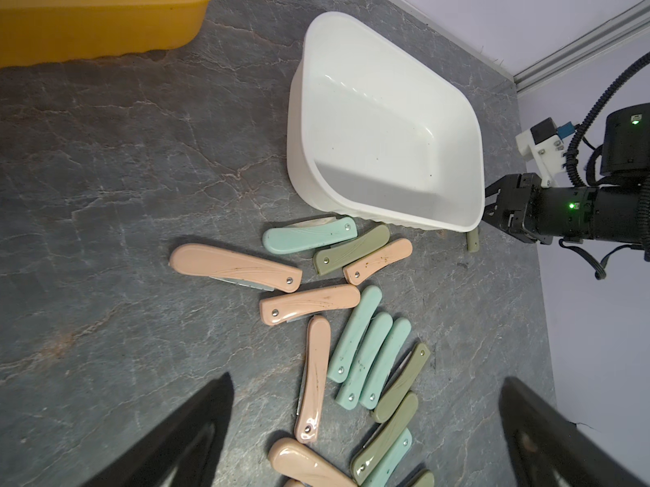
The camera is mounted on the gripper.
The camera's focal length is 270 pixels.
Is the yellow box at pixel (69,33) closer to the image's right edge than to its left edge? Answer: no
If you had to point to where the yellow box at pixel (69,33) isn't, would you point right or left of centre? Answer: right
